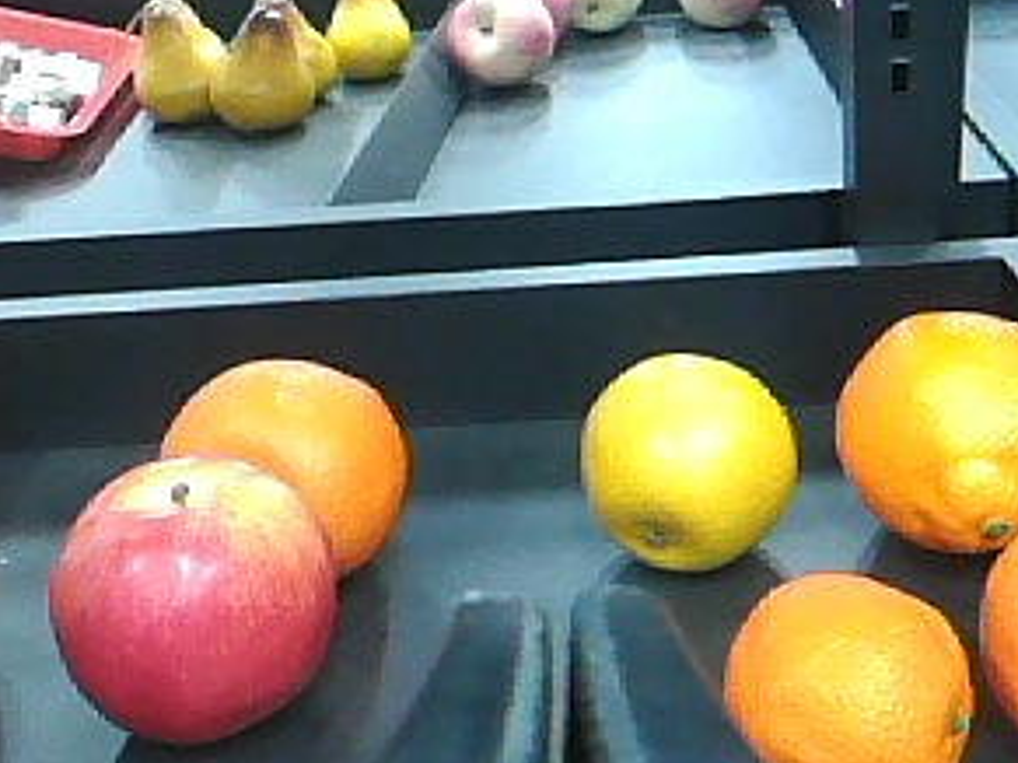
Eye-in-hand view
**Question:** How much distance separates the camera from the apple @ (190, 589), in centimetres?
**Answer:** 55.7 cm

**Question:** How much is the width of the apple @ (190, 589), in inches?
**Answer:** 3.7 in

